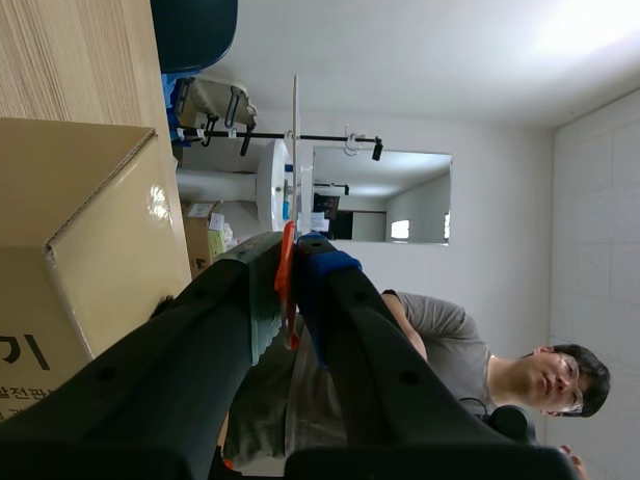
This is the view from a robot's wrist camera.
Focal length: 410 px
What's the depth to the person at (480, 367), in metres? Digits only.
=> 0.985
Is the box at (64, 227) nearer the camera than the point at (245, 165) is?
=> yes
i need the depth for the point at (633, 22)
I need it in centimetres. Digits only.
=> 138.0
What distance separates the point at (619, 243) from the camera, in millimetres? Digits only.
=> 1901
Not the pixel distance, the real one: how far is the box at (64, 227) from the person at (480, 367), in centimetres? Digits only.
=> 102.5
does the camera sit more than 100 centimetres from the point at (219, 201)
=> yes
